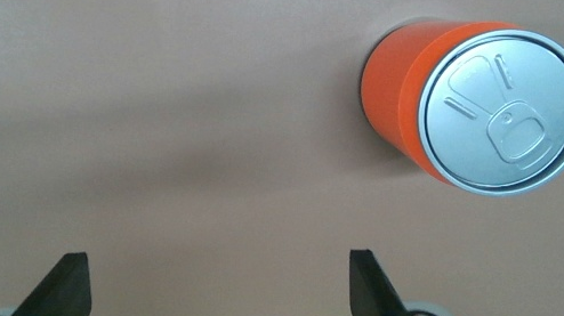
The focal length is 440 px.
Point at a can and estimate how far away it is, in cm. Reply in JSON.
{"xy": [483, 100], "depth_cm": 42.5}
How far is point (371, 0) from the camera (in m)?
0.60
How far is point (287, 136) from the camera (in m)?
0.64
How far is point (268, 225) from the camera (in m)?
0.66
